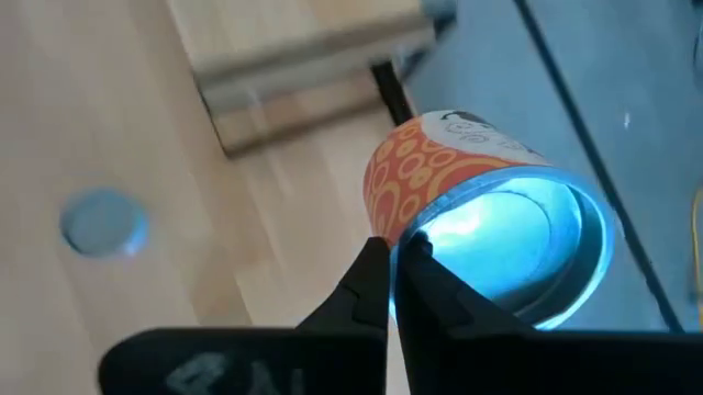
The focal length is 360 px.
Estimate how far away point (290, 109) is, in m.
0.41
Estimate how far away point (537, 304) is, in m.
0.12
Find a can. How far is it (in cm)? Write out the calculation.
Pixel: (513, 218)
Opposite edges: (369, 161), (607, 266)
Apparent span = sqrt((607 - 369)**2 + (266 - 161)**2) = 260 px
Real span ~ 8.3 cm
Distance from the camera = focal length * real span / apparent span = 360 * 8.3 / 260 = 11.5 cm
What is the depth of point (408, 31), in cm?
27.2
